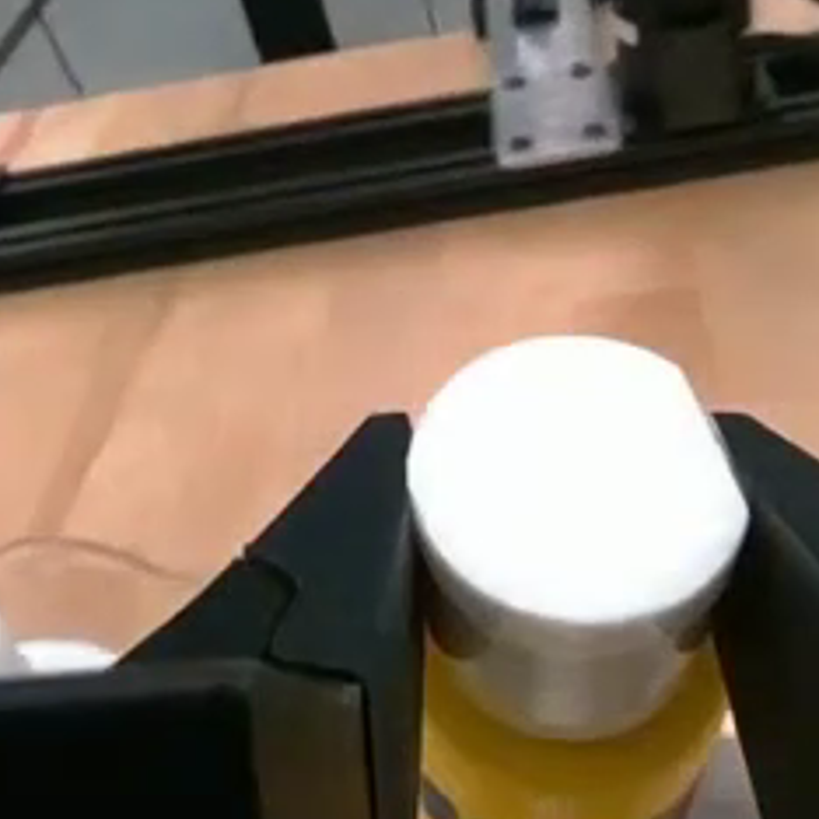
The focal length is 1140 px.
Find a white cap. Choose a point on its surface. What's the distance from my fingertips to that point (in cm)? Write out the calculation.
Where the fingertips would meet: pixel (569, 459), depth ≈ 11.0 cm
White cap: pixel (575, 498), depth ≈ 8.6 cm
Forward = object depth - fingertip depth = 8.6 - 11.0 = -2.4 cm
Right of the fingertips ≈ -0.2 cm
Down from the fingertips ≈ -0.1 cm
Total distance = √(forward² + right² + down²) = √((-2.4)² + (-0.2)² + (-0.1)²) = 2.4 cm
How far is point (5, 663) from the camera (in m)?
0.132
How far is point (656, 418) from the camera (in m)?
0.093
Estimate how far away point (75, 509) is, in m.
0.378
